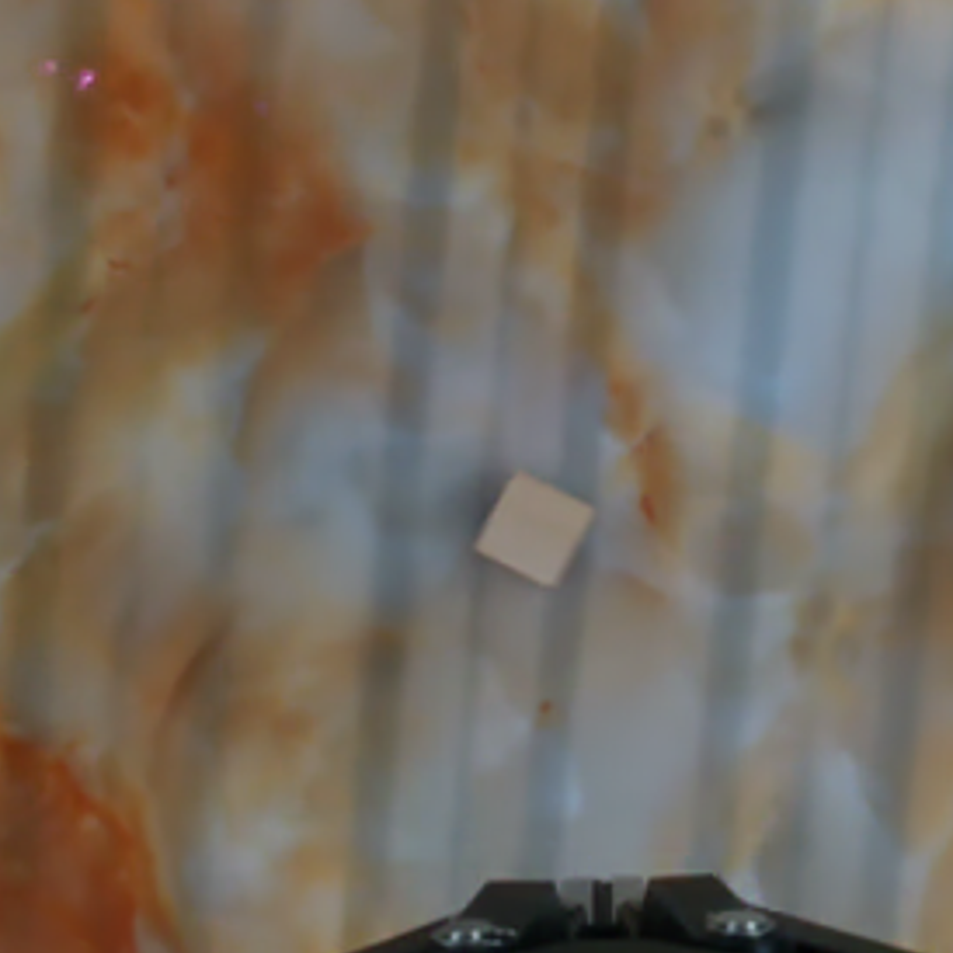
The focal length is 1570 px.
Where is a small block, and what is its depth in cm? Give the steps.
Position in the image: (537, 526)
Edge pixels: (495, 510), (576, 550)
Size in pixels = sqrt((576 - 495)^2 + (550 - 510)^2) = 90 px
True size ≈ 2.0 cm
Distance = focal length * true size / size in pixels = 1570 * 2.0 / 90 = 34.9 cm
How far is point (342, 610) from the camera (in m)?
0.36
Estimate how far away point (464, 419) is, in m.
0.36
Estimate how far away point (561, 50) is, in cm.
35.8
